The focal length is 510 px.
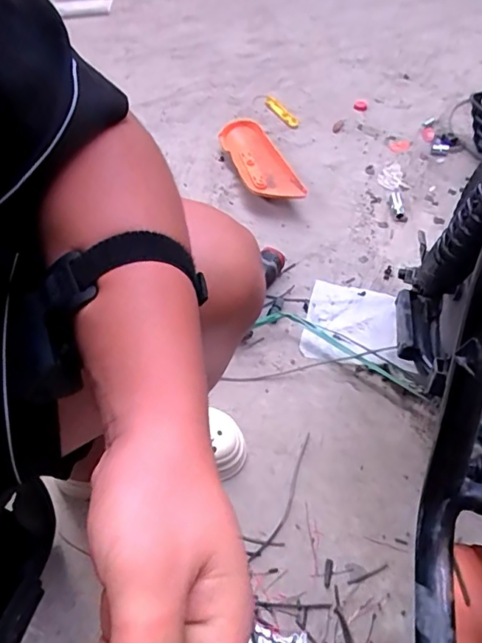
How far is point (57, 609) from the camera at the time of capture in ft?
2.166

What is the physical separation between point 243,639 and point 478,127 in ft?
3.734

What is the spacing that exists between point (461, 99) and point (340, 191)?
0.362 metres

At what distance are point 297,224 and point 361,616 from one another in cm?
69.4

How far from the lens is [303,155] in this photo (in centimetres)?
112.2

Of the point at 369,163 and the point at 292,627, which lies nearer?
the point at 292,627

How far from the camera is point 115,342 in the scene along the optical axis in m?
0.255

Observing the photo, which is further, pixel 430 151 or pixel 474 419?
pixel 430 151

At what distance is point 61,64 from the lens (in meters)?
0.279

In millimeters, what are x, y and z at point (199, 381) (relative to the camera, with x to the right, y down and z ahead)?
(-20, 29, 248)

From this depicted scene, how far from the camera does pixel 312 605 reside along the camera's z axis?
25.83 inches

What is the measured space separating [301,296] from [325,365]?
147 millimetres

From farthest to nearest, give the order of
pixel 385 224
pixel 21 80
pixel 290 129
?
pixel 290 129
pixel 385 224
pixel 21 80

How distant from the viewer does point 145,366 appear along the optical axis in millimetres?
244

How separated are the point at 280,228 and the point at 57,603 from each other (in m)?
0.736

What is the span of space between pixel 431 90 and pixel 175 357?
116.5 centimetres

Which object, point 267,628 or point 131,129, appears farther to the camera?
point 267,628

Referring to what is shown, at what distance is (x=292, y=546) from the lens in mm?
696

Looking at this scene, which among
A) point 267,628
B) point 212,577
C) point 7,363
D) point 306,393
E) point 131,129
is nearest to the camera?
point 212,577

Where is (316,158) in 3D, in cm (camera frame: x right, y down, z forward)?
(16.5, -35.5, 111.9)

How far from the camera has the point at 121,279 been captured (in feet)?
0.879

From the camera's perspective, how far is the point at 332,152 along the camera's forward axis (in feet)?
3.699

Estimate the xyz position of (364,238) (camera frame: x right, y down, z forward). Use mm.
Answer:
(243, -163, 1008)
